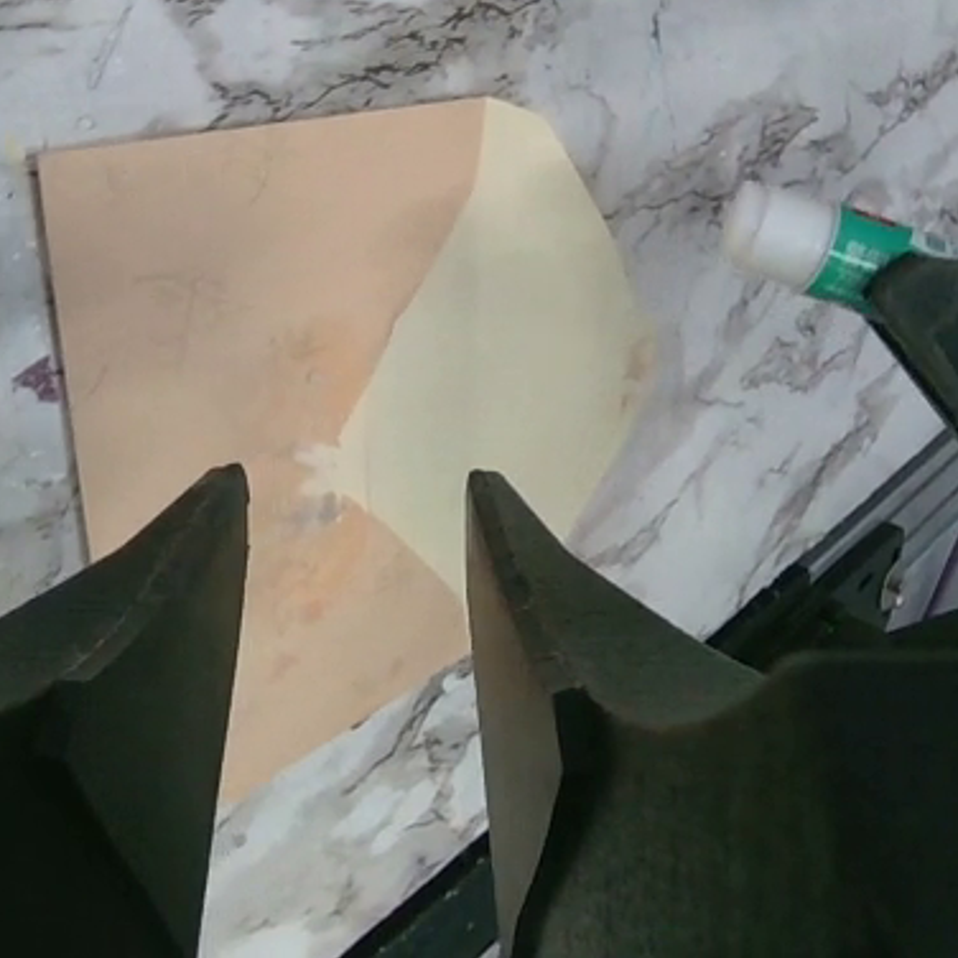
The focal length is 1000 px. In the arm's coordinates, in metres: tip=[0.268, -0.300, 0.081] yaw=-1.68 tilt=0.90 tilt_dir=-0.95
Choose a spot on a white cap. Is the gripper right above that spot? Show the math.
White cap: at (775, 233)
Where the gripper would land: (132, 384)
Error right in the image ≈ 0.093 m
Error up in the image ≈ 0.028 m
Image right, in the arm's axes = (cos(yaw), sin(yaw)) = (cos(-1.68), sin(-1.68)) = (-0.109, -0.994)
Image up, in the arm's axes = (-sin(yaw), cos(yaw)) = (0.994, -0.109)
Move = error right × image right + error up × image up = 0.093 × (-0.109, -0.994) + 0.028 × (0.994, -0.109) = (0.018, -0.095) m
Target = tip + move = (0.268, -0.300) + (0.018, -0.095) = (0.286, -0.395) m
Distance to move = √(0.018² + (-0.095)²) = 0.097 m
Lined up (within 0.02 m)? 0.097 ≥ 0.02, so no
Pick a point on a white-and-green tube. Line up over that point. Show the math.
White-and-green tube: at (826, 250)
Where the gripper would land: (132, 384)
Error right in the image ≈ 0.099 m
Error up in the image ≈ 0.025 m
Image right, in the arm's axes = (cos(yaw), sin(yaw)) = (cos(-1.68), sin(-1.68)) = (-0.109, -0.994)
Image up, in the arm's axes = (-sin(yaw), cos(yaw)) = (0.994, -0.109)
Move = error right × image right + error up × image up = 0.099 × (-0.109, -0.994) + 0.025 × (0.994, -0.109) = (0.014, -0.101) m
Target = tip + move = (0.268, -0.300) + (0.014, -0.101) = (0.282, -0.401) m
Distance to move = √(0.014² + (-0.101)²) = 0.102 m
Lined up already (within 0.02 m)? 0.102 ≥ 0.02, so no
